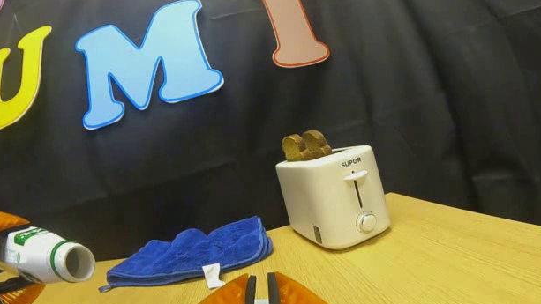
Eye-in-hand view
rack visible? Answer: No.
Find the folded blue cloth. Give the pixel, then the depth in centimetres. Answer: (189, 250), 45.5 cm
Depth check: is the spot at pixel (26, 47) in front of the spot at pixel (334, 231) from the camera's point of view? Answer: No.
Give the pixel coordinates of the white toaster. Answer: (335, 195)
